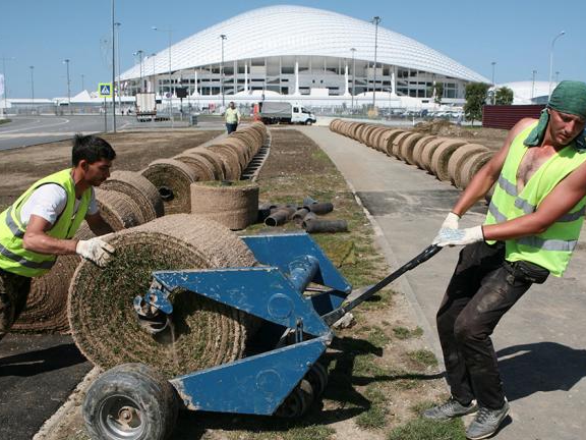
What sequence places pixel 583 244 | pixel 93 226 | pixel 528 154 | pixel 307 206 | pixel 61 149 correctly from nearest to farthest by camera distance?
pixel 528 154 → pixel 93 226 → pixel 583 244 → pixel 307 206 → pixel 61 149

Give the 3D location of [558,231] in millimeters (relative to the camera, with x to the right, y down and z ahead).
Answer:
(1462, 65, 3621)

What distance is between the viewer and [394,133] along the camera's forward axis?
2542 cm

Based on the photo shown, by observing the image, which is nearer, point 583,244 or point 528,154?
point 528,154

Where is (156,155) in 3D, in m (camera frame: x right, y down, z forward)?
(-5.26, -2.48, 24.64)

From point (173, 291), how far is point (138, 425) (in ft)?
2.63

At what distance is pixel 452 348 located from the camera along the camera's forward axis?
4.10 metres

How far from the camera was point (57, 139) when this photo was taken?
121 feet

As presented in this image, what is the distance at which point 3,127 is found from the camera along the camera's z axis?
5461cm

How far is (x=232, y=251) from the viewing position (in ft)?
13.4

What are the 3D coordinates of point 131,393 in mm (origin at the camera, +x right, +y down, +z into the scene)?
(-897, 965, 3565)

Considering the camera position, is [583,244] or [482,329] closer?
[482,329]

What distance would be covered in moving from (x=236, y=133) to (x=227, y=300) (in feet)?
63.6

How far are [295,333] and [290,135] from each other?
120ft

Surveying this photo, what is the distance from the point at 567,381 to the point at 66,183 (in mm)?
3741

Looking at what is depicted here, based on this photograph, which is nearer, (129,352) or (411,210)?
(129,352)

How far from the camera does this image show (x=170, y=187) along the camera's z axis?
1048cm

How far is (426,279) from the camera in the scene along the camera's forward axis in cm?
738

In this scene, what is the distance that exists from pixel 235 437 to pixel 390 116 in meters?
75.3

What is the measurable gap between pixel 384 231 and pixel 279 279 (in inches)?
261

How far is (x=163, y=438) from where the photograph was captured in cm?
358

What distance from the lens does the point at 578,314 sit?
6.21m

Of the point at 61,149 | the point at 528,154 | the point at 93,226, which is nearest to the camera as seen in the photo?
the point at 528,154
